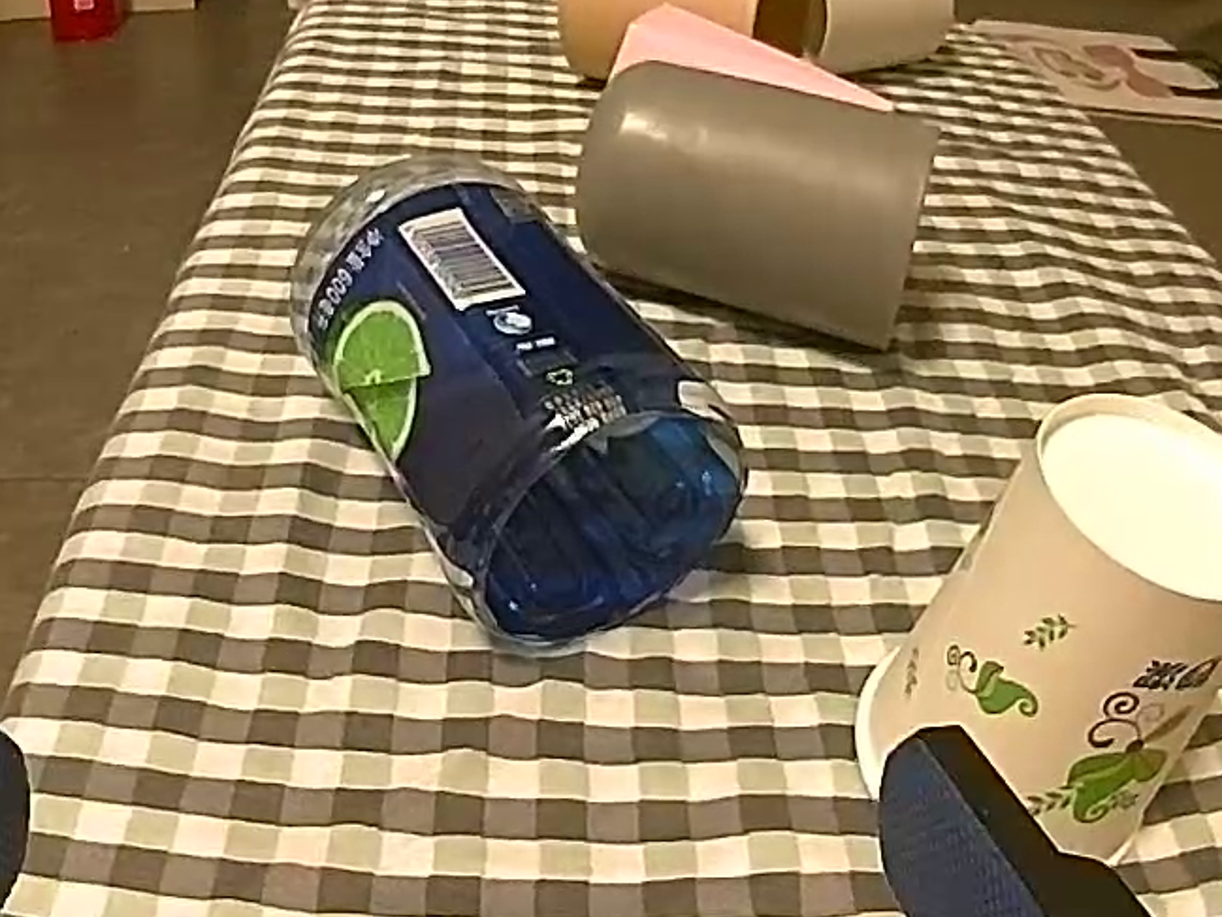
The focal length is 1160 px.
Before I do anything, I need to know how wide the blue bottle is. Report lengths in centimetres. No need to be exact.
6 cm

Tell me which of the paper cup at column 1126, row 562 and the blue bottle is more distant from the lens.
The blue bottle

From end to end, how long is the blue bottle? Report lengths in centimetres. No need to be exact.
12 cm

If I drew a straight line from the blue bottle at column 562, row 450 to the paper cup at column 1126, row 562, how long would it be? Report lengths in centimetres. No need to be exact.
10 cm

